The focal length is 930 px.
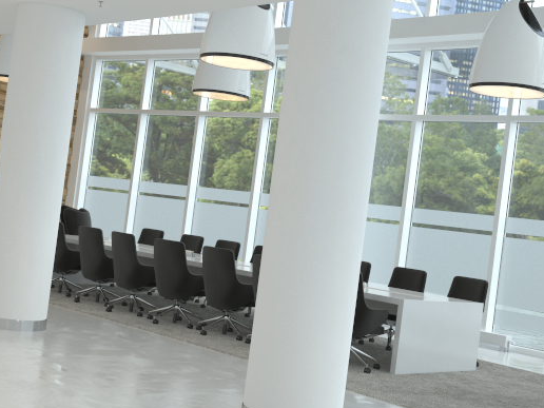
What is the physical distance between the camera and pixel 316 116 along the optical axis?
595 cm

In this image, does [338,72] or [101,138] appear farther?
[101,138]

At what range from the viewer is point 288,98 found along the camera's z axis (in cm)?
611

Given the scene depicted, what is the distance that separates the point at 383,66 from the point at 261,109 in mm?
10271

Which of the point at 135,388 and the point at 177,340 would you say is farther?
the point at 177,340

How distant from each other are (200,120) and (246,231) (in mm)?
2457

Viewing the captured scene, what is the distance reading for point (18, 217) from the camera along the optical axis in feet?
28.5

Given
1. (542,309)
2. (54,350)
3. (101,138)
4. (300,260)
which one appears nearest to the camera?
(300,260)

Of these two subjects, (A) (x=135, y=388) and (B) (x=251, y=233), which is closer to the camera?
(A) (x=135, y=388)

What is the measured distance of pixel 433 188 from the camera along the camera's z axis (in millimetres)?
14044

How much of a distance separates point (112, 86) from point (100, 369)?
12612 mm

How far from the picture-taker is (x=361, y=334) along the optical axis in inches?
353

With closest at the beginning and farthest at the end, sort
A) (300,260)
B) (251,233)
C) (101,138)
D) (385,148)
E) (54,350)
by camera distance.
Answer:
(300,260) → (54,350) → (385,148) → (251,233) → (101,138)

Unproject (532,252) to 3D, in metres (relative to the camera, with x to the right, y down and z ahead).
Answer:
(3.52, 0.66, 12.81)

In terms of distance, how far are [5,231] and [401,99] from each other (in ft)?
25.2

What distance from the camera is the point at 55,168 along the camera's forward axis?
8848mm

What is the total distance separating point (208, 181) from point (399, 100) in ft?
14.0

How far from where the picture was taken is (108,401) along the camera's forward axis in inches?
244

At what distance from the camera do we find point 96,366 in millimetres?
7414

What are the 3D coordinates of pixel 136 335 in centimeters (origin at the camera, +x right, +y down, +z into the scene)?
(-138, 134, 945)

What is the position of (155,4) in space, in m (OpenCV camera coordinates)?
(-1.03, -1.77, 8.24)

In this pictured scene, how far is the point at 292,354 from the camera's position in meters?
5.91

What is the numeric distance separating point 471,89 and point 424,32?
11.1 ft
